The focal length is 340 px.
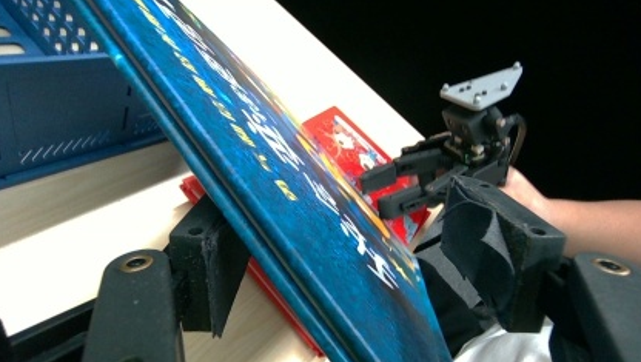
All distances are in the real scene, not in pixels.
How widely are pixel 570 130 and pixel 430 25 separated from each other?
1.945 ft

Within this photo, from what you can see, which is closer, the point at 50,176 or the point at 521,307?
the point at 521,307

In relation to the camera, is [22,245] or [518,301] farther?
[22,245]

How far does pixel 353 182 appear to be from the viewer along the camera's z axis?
0.36m

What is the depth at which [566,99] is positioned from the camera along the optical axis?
1.06 meters

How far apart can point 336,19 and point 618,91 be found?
102.4 centimetres

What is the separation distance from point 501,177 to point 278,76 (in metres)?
0.34

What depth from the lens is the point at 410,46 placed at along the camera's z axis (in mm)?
1280

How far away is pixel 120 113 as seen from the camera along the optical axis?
0.26 m

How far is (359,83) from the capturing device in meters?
0.62

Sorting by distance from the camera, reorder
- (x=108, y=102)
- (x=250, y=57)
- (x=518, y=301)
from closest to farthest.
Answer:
1. (x=518, y=301)
2. (x=108, y=102)
3. (x=250, y=57)

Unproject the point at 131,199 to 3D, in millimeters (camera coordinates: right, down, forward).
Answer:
(-152, 15, 268)

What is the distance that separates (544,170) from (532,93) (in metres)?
0.28

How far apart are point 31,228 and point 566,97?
1.32 m

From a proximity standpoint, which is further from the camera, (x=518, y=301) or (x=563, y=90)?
(x=563, y=90)

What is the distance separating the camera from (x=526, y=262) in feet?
0.23

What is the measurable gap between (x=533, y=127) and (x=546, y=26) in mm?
315

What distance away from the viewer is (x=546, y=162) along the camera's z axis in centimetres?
115.8

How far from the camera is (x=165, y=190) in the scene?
0.29 m

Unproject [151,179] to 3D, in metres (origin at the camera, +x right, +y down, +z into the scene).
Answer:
(-0.146, -0.001, 0.288)

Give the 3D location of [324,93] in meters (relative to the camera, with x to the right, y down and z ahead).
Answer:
(0.006, -0.140, 0.533)

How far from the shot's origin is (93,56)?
213 mm

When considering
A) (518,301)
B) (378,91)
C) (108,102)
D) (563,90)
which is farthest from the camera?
(378,91)
